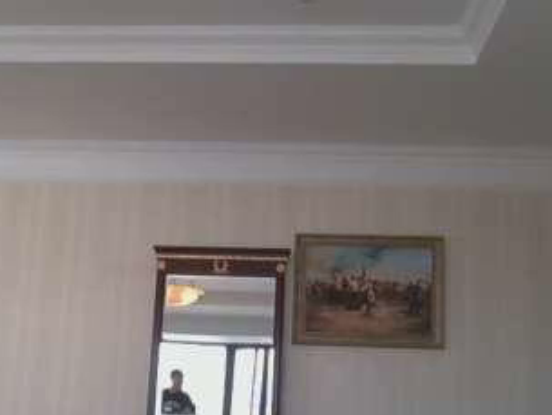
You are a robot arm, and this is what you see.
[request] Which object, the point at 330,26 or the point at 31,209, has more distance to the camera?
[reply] the point at 31,209
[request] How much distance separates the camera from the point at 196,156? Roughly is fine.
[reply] 14 ft
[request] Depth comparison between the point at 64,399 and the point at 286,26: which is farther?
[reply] the point at 64,399
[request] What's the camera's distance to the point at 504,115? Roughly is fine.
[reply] 12 ft
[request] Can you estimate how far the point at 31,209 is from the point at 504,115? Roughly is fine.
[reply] 9 ft
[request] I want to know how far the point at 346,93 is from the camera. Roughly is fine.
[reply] 11 ft
